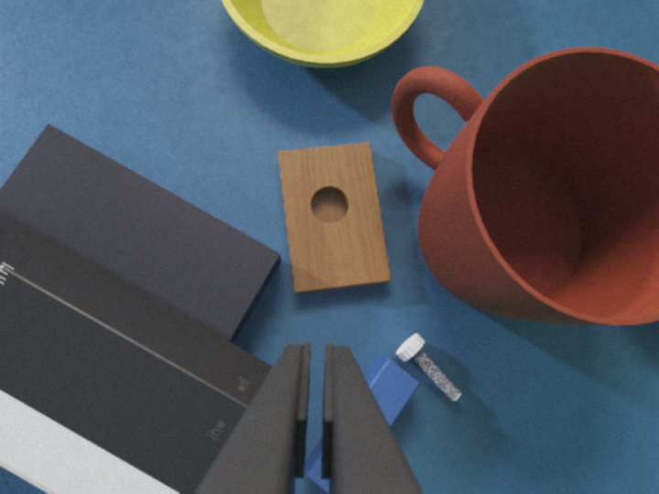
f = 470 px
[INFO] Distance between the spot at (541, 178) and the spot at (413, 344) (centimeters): 11.0 cm
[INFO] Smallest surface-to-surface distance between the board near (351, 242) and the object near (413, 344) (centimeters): 2.8 cm
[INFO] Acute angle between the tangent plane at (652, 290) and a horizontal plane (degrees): 89 degrees
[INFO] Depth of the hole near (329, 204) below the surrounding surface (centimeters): 0.9 cm
